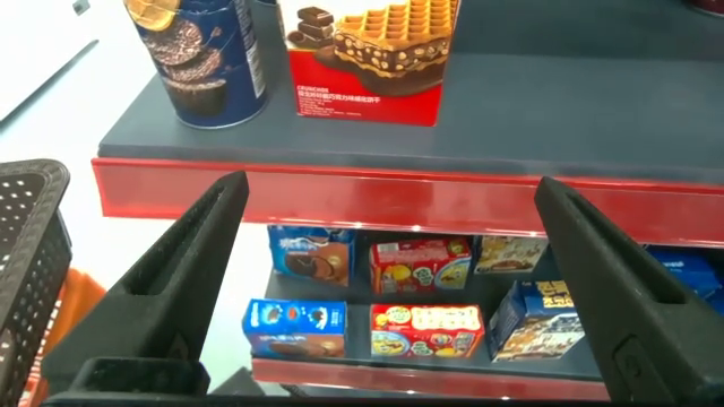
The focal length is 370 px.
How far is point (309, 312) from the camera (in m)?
0.50
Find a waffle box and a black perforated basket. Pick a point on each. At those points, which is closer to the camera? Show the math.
Waffle box: at (367, 57), depth ≈ 21.2 cm
Black perforated basket: at (25, 260), depth ≈ 24.2 cm
Compare the depths: 21.2 < 24.2
Closer to the camera: waffle box
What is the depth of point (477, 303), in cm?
58.5
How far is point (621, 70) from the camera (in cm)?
29.3
